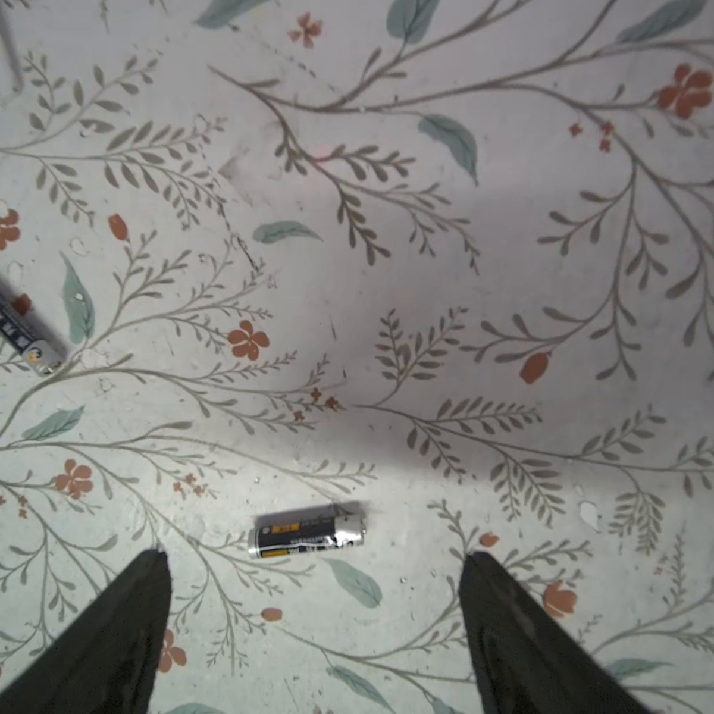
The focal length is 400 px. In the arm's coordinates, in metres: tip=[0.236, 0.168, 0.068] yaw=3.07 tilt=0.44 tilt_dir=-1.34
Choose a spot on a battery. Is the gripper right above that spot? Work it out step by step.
Battery: at (329, 531)
Where the gripper would land: (331, 484)
Gap right in the image ≈ 0.000 m
Gap up in the image ≈ -0.014 m
Image right, in the arm's axes = (cos(yaw), sin(yaw)) = (cos(3.07), sin(3.07)) = (-0.997, 0.072)
Image up, in the arm's axes = (-sin(yaw), cos(yaw)) = (-0.072, -0.997)
Move = gap right × image right + gap up × image up = 0.000 × (-0.997, 0.072) + (-0.014) × (-0.072, -0.997) = (0.001, 0.014) m
New position = tip + move = (0.236, 0.168) + (0.001, 0.014) = (0.237, 0.182) m
Length of the move = √(0.001² + 0.014²) = 0.014 m
Lined up (within 0.02 m)? 0.014 < 0.02, so yes
